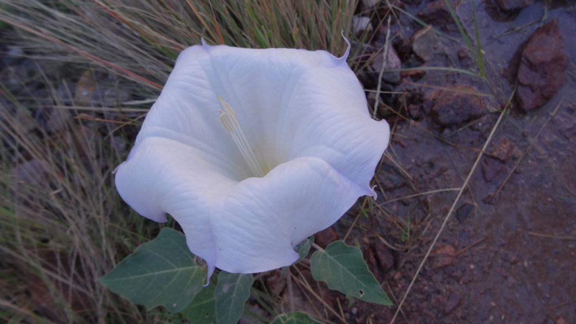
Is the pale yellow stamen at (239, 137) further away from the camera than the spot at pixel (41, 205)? No.
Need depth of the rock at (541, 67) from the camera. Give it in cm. Around 33.0 cm.
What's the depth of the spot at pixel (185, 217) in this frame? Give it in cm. Around 21.3 cm.
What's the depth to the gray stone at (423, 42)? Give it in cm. Around 35.9 cm.
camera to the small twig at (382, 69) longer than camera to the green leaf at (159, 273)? Yes.
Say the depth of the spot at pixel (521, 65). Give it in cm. Around 34.0 cm.
